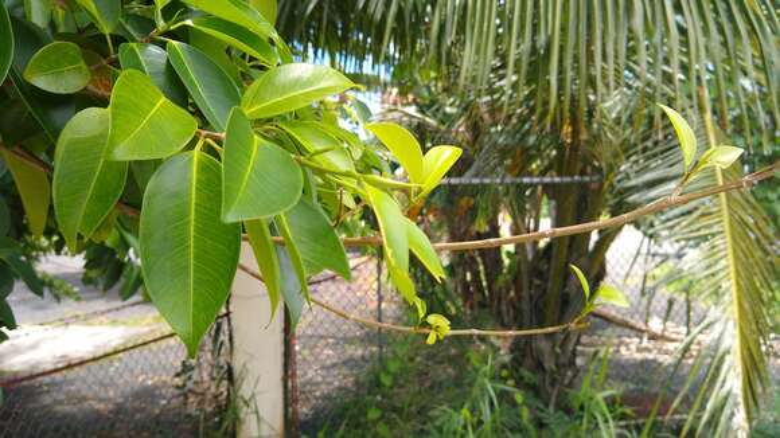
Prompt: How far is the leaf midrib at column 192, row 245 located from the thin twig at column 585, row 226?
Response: about 0.251 m

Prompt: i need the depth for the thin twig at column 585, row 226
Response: about 0.647 m

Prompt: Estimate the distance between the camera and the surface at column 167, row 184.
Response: about 0.567 m

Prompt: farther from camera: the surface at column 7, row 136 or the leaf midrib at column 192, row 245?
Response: the surface at column 7, row 136

